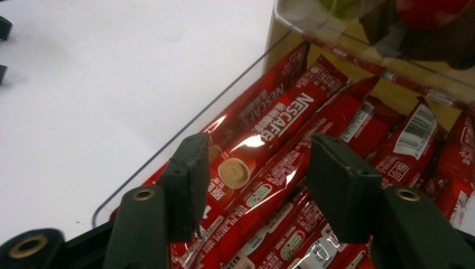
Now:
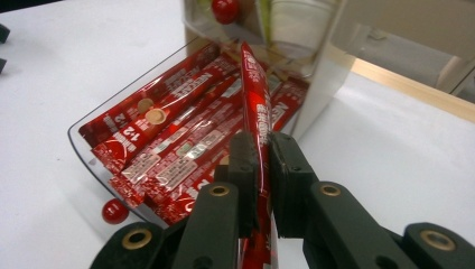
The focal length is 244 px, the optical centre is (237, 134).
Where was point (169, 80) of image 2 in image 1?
[245, 111]
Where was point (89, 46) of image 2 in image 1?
[109, 42]
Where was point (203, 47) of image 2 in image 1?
[290, 54]
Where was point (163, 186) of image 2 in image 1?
out of view
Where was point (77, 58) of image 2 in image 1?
[96, 60]
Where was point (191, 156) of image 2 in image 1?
[312, 265]
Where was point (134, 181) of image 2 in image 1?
out of view
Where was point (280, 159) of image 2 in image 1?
on the gripper
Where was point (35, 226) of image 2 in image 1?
out of view
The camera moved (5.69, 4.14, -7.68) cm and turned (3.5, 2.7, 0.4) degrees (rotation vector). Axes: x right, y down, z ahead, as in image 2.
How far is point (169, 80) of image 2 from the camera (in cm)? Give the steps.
Same point in image 1: (245, 111)
Lens distortion: small
Without the rotation = (245, 111) rotated by (-3.5, -2.7, -0.4) degrees = (233, 126)
Parallax in x = 233 − 169 = 64 px
Pixels from centre = 233 − 237 = -4 px
Depth = (focal length × move right − pixels from centre × move ahead) / parallax = (244 × 5.69 − (-4) × (-7.68)) / 64 = (1388.36 − 30.72) / 64 = 1357.64 / 64 = 21.2 cm
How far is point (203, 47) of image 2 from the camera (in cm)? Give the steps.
Same point in image 1: (290, 54)
Lens distortion: small
Without the rotation = (290, 54) rotated by (-3.5, -2.7, -0.4) degrees = (277, 71)
Parallax in x = 277 − 203 = 74 px
Pixels from centre = 277 − 237 = 40 px
Depth = (focal length × move right − pixels from centre × move ahead) / parallax = (244 × 5.69 − 40 × (-7.68)) / 74 = (1388.36 − (-307.2)) / 74 = 1695.56 / 74 = 22.9 cm
